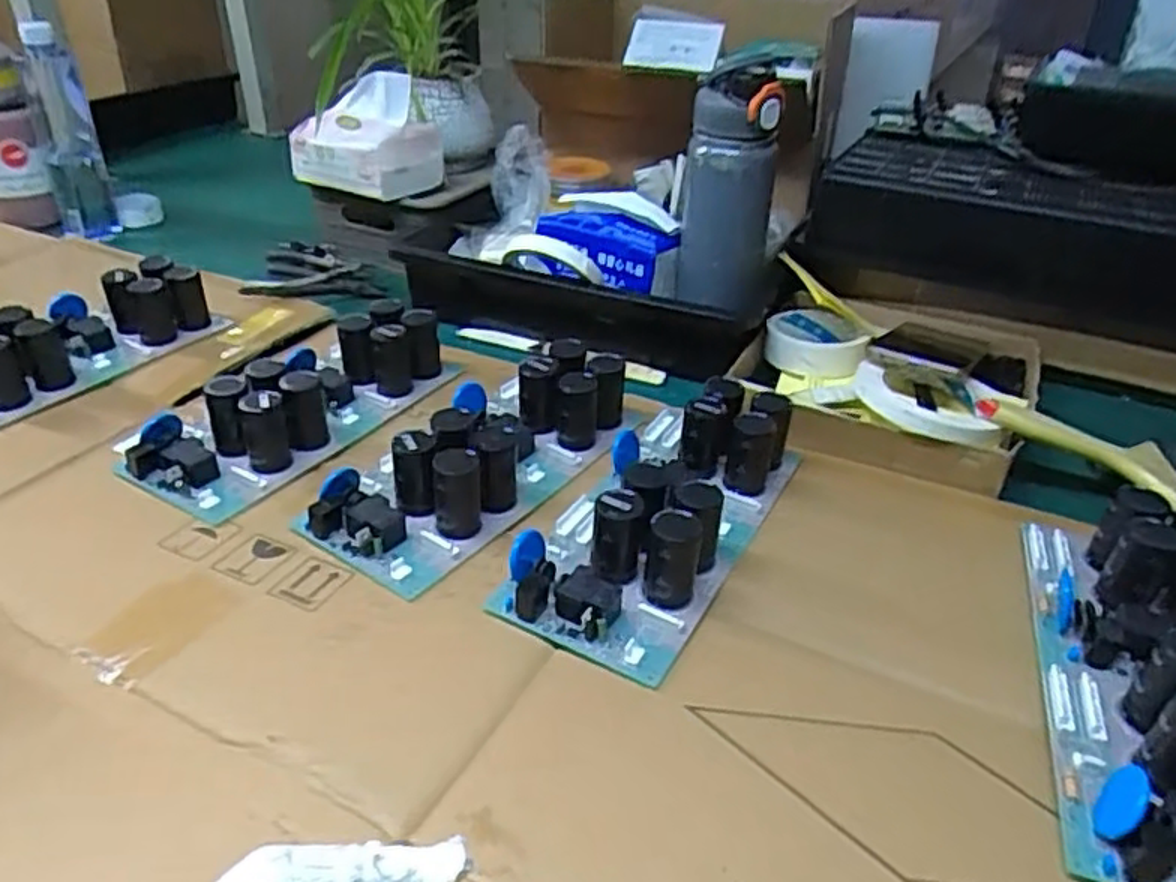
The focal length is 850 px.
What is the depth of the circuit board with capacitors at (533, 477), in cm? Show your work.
Edge pixels: (394, 595), (619, 428)
True span ~ 19.6 cm
Apparent span = sqrt((619 - 394)**2 + (595 - 428)**2) = 280 px
Depth = focal length * true span / apparent span = 850 * 19.6 / 280 = 59.5 cm
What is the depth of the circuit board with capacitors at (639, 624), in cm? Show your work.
Edge pixels: (682, 412), (540, 639)
True span ~ 17.1 cm
Apparent span = sqrt((682 - 540)**2 + (639 - 412)**2) = 268 px
Depth = focal length * true span / apparent span = 850 * 17.1 / 268 = 54.2 cm
